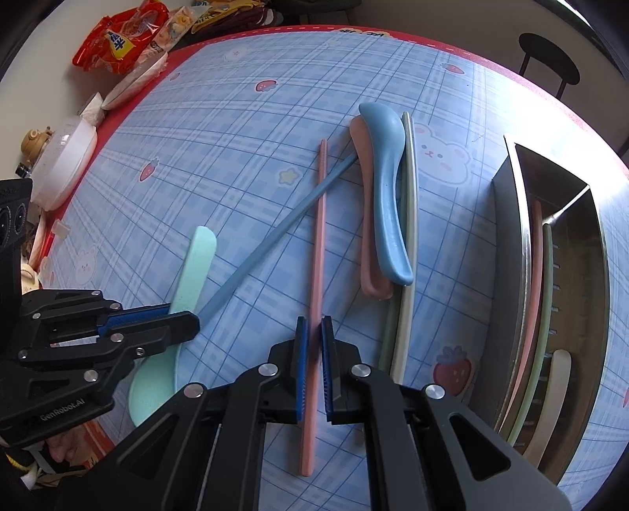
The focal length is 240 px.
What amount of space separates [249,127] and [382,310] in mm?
190

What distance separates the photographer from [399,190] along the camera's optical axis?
13.9 centimetres

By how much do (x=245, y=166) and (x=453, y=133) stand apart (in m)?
0.173

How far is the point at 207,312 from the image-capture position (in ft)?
0.479

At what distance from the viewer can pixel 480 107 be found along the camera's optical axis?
6.28 inches

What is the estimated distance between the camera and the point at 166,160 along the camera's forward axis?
205 millimetres

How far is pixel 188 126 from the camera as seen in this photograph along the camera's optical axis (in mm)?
218

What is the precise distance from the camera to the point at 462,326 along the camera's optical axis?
116 millimetres

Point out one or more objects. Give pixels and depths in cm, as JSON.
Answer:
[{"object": "pink chopstick", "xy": [319, 243], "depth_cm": 14.3}, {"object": "metal organizer tray", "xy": [510, 243], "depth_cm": 10.1}]

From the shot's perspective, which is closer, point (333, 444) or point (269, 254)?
point (333, 444)

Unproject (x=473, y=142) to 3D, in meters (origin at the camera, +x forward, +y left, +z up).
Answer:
(0.149, -0.132, 0.097)

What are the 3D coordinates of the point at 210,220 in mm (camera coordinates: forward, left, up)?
(167, 76, 30)

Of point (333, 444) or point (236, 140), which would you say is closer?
point (333, 444)

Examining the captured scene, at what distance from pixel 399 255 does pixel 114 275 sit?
0.241m

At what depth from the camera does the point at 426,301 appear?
12.5cm

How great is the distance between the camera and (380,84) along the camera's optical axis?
0.185m

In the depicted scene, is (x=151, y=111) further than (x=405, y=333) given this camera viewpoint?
Yes

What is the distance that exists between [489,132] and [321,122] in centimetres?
15.3
